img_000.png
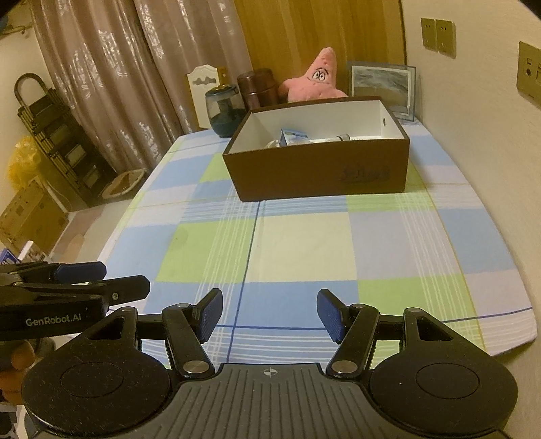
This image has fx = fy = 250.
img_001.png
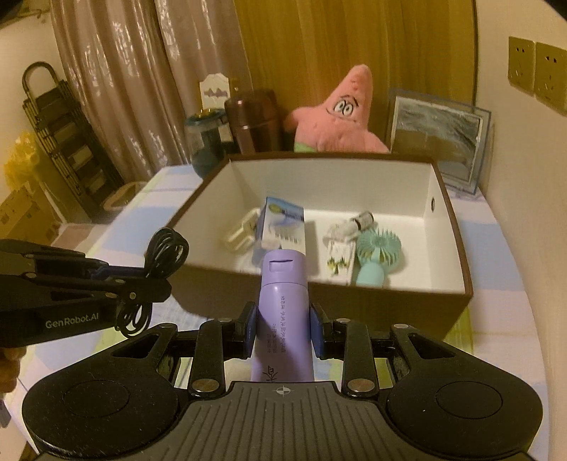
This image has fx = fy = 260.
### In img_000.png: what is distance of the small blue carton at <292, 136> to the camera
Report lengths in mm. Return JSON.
{"estimate_mm": 573}

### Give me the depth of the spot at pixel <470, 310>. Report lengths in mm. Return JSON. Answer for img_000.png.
{"estimate_mm": 260}

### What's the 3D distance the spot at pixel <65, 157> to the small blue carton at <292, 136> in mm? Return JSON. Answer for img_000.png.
{"estimate_mm": 2184}

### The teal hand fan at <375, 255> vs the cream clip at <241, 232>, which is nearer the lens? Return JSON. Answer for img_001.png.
{"estimate": "teal hand fan"}

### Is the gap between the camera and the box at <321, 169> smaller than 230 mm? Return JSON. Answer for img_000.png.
{"estimate": false}

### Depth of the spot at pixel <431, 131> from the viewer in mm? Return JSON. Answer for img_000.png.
{"estimate_mm": 569}

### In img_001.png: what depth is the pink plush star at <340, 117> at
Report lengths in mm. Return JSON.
{"estimate_mm": 444}

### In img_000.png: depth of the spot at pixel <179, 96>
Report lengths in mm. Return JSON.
{"estimate_mm": 1527}

